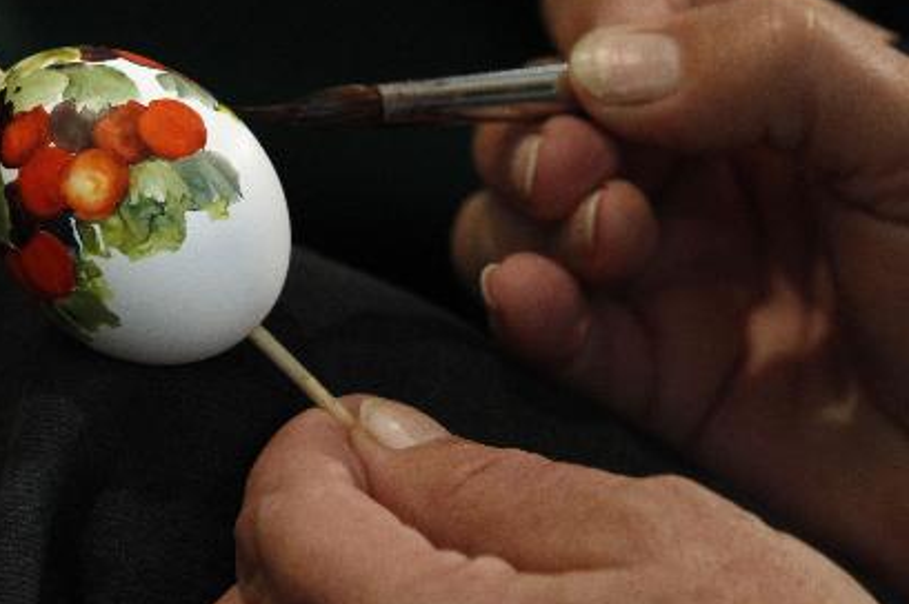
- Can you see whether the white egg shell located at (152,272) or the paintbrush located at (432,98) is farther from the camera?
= paintbrush
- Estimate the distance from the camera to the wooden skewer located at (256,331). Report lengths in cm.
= 28.8
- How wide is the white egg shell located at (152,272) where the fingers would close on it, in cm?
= 4.1
